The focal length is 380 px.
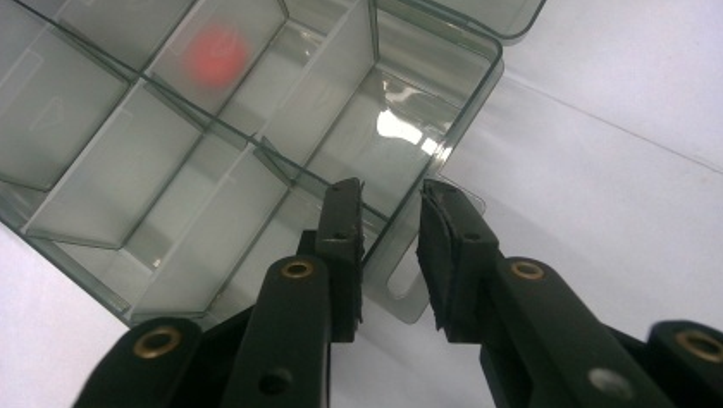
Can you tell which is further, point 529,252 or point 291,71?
point 291,71

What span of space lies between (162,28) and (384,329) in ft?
0.548

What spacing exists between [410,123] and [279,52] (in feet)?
0.228

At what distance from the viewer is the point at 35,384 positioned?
0.479ft

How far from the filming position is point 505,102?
5.98 inches

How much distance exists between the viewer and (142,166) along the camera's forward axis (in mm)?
143

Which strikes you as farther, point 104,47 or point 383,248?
point 104,47

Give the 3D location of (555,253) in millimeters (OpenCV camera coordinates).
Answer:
(70, 18, 135)

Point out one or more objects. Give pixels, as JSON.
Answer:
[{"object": "wall", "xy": [401, 229]}]

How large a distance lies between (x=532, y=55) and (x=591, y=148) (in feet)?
0.150

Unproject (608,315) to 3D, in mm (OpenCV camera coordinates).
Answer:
(85, 39, 128)

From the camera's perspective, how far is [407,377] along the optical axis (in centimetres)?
13.1

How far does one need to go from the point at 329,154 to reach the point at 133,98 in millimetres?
71

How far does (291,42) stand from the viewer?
0.170 metres

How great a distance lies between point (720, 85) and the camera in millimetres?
143

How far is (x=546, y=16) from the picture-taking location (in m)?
0.159

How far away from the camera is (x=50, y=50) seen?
0.455ft

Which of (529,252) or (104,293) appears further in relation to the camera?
(529,252)
